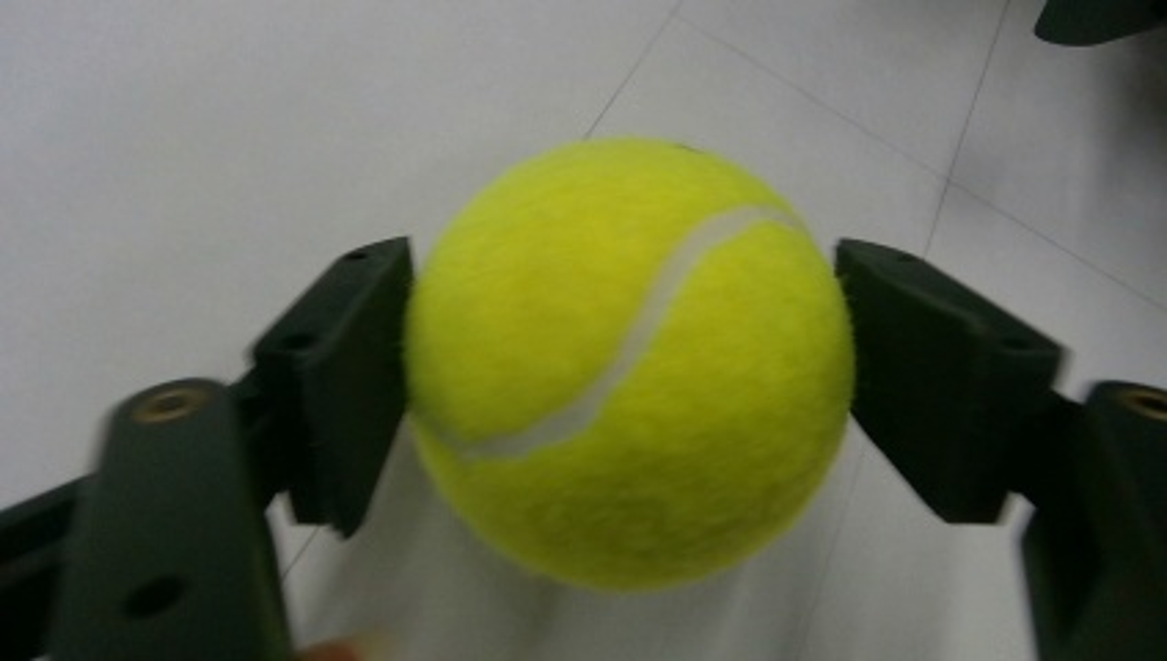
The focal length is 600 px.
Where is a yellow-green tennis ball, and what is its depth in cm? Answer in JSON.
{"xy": [628, 359], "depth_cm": 7.2}
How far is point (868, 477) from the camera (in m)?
0.13
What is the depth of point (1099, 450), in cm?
6.3
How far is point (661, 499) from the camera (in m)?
0.07
